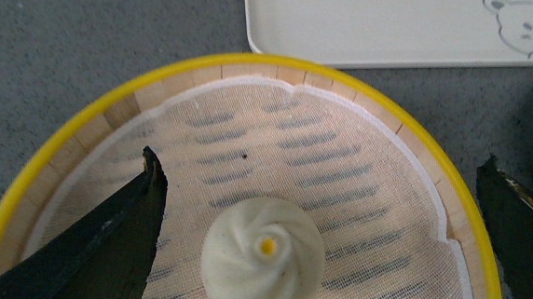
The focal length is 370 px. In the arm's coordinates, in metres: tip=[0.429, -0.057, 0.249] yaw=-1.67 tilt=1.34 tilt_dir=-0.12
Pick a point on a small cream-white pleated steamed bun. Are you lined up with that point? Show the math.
Small cream-white pleated steamed bun: at (263, 248)
Spot straight below the gripper: (288, 282)
Offset right in the picture: about -0.011 m
Offset up in the picture: about 0.012 m
Picture right, in the arm's axes = (cos(yaw), sin(yaw)) = (cos(-1.67), sin(-1.67)) = (-0.099, -0.995)
Picture up, in the arm's axes = (-sin(yaw), cos(yaw)) = (0.995, -0.099)
Move = offset right * picture right + offset up * picture up = -0.011 * (-0.099, -0.995) + 0.012 * (0.995, -0.099) = (0.013, 0.010) m
New position = tip + move = (0.429, -0.057) + (0.013, 0.010) = (0.442, -0.047) m
Length of the move = sqrt(0.013^2 + 0.010^2) = 0.016 m
Lined up (within 0.02 m)? 0.016 < 0.02, so yes
